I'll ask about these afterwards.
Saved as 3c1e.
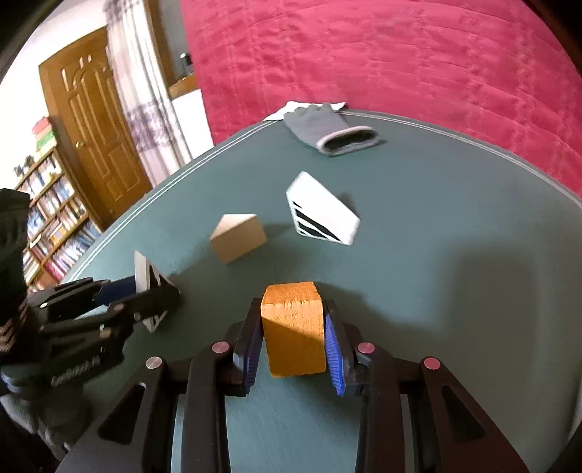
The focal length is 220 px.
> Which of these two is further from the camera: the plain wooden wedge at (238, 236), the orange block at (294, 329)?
The plain wooden wedge
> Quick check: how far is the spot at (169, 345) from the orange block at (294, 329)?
9.7 cm
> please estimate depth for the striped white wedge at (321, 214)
15.7 cm
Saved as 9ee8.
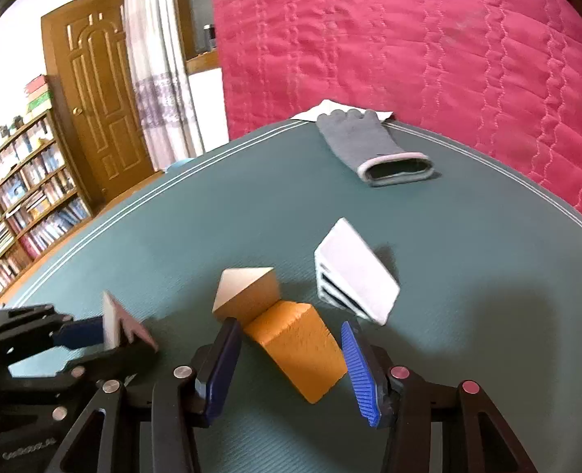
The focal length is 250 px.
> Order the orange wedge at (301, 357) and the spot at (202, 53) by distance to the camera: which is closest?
The orange wedge at (301, 357)
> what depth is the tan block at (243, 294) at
11.6 cm
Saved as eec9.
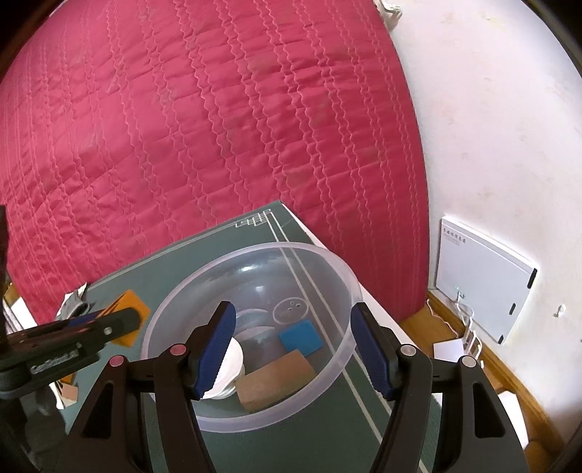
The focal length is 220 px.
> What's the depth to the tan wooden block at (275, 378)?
14.4 cm
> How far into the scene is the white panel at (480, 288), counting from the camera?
53.7 cm
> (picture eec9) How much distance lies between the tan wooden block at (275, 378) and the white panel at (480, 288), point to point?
74.8 cm
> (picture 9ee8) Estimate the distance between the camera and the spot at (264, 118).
62.2 cm
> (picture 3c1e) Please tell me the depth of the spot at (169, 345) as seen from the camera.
13.0 cm
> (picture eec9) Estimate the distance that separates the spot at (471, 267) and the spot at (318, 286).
65.2 cm
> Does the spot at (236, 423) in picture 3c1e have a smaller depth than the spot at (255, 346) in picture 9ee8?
Yes
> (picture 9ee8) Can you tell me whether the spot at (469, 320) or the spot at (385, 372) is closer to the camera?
The spot at (385, 372)
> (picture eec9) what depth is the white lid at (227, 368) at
15.5 cm
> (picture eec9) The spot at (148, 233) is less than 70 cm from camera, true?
Yes
